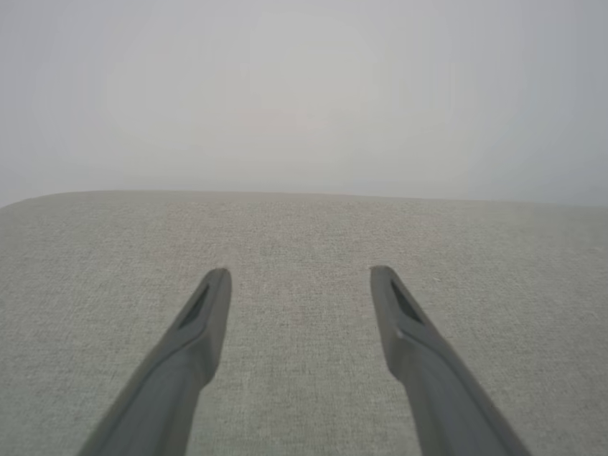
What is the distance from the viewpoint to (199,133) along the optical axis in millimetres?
547

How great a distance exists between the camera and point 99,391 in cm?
18.6

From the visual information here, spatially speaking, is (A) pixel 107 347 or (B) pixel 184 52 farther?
(B) pixel 184 52

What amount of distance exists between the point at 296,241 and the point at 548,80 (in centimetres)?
50.4

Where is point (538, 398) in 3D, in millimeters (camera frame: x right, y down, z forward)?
(133, 97, 188)

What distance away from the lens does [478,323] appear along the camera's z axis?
233mm

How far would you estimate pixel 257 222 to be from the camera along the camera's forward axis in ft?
1.13

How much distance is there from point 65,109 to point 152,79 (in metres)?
0.14

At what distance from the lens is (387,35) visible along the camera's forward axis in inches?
19.41

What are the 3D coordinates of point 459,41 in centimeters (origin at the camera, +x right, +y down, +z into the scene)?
(22.1, -26.6, 50.1)

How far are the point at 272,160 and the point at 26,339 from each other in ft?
1.38

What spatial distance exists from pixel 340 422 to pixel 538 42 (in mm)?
592

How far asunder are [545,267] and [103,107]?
59.0 centimetres

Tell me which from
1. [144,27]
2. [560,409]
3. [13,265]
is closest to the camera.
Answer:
[560,409]

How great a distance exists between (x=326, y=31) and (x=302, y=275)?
1.237ft

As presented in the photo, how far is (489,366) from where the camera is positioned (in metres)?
0.20

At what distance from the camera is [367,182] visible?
1.977 ft

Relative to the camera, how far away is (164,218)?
1.149 ft

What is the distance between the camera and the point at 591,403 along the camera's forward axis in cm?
18.6

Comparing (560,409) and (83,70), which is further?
(83,70)

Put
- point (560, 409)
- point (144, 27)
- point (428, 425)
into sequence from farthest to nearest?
point (144, 27) → point (560, 409) → point (428, 425)

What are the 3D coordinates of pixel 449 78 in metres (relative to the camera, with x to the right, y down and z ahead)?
(0.218, -0.223, 0.527)
